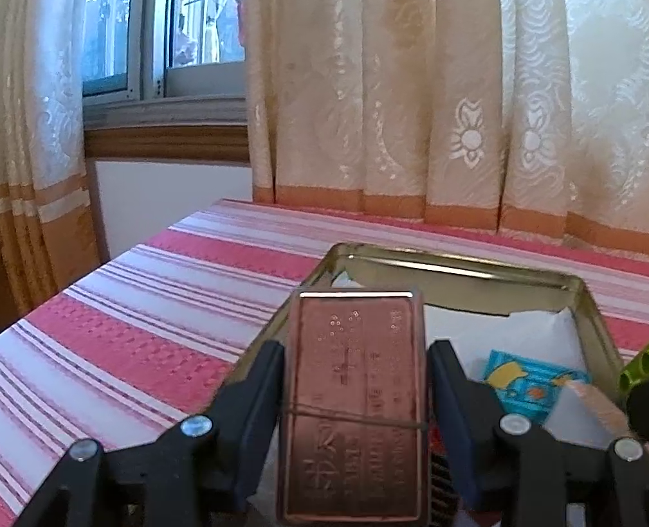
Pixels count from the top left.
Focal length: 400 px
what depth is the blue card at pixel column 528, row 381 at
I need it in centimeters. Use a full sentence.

The blue card at pixel column 528, row 381 appears at a camera distance of 18.0 centimeters.

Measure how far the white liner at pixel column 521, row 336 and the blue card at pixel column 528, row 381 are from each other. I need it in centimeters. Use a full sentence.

The Euclidean distance from the white liner at pixel column 521, row 336 to the blue card at pixel column 528, row 381 measures 9.7 centimeters.

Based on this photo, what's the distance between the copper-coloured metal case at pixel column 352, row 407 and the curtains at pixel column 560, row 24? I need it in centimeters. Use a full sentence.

The real-world distance between the copper-coloured metal case at pixel column 352, row 407 and the curtains at pixel column 560, row 24 is approximately 44.0 centimeters.

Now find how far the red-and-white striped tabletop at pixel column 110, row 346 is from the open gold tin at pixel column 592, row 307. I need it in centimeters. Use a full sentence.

distance from the open gold tin at pixel column 592, row 307 to the red-and-white striped tabletop at pixel column 110, row 346 is roughly 34.4 centimeters

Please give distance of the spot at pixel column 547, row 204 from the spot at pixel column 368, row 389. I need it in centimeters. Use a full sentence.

From the spot at pixel column 547, row 204 to the spot at pixel column 368, row 389 it is 42.1 centimeters.

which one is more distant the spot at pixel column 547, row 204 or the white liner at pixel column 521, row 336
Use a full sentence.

Given the spot at pixel column 547, row 204 and the white liner at pixel column 521, row 336, the farther one from the lens is the spot at pixel column 547, row 204.

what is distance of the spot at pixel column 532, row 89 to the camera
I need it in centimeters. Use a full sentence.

The spot at pixel column 532, row 89 sits 35.8 centimeters from the camera.

